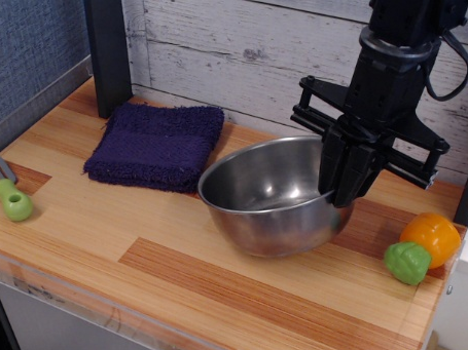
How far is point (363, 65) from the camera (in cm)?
35.7
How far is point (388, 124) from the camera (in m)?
0.37
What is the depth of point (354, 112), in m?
0.37
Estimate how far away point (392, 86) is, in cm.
35.1
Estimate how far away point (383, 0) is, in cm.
33.4
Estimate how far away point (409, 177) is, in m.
0.37
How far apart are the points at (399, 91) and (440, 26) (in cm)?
4.1
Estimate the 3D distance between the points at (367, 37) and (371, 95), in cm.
3.4
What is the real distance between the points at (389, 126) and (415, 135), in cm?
1.6
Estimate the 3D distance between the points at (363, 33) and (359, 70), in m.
0.02
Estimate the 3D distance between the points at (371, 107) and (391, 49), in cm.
3.8
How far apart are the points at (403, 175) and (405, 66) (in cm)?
6.6
